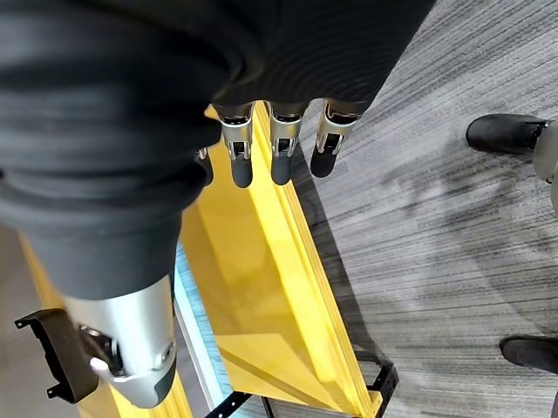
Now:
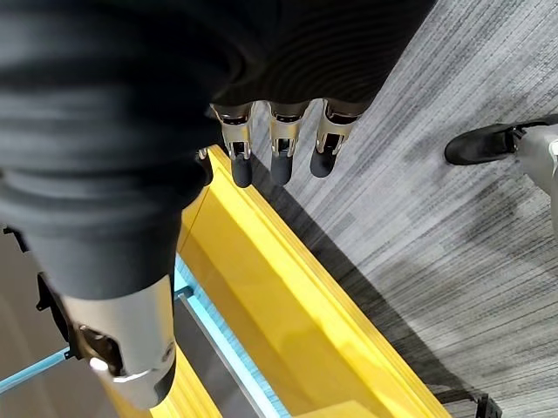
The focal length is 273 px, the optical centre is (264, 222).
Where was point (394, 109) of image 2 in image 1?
[440, 61]
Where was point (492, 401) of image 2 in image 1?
[395, 369]
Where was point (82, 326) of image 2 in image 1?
on the gripper
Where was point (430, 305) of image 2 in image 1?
[379, 274]
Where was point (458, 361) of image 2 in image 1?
[380, 329]
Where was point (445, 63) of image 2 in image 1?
[515, 29]
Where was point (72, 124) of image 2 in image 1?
on the gripper
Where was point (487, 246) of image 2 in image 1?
[459, 235]
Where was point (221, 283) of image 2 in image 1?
hidden
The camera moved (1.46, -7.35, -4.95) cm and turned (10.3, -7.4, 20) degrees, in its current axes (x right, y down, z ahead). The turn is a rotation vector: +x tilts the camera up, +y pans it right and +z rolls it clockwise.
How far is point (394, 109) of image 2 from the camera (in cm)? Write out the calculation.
Same point in image 1: (440, 61)
Lens distortion: small
Without the rotation = (440, 61) rotated by (-10.3, 7.4, -20) degrees = (413, 58)
Parallax in y = 58 − 109 = -51 px
Pixels from centre = 58 − 222 = -164 px
Depth = (focal length × move down − pixels from centre × move ahead) / parallax = (273 × (-7.35) − (-164) × (-4.95)) / (-51) = (-2006.55 − 811.8) / (-51) = -2818.35 / (-51) = 55.3 cm
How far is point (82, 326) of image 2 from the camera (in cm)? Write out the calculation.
Same point in image 1: it moves with the camera, so can't triangulate
Estimated depth ≈ 7.1 cm
